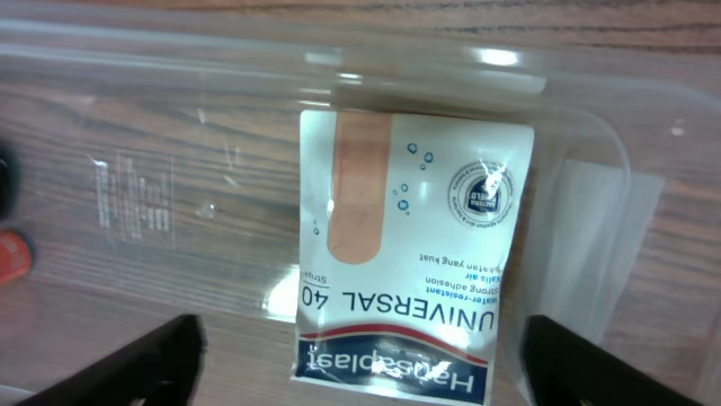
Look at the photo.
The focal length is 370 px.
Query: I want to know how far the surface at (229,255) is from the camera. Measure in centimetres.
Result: approx. 18.9 cm
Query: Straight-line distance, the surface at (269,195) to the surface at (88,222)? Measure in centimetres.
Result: approx. 10.5 cm
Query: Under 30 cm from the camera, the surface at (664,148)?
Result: yes
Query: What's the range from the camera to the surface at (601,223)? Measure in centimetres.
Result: approx. 16.0 cm
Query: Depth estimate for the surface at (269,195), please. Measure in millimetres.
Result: approx. 179 mm
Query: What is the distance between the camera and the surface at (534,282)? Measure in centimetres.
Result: approx. 17.0 cm
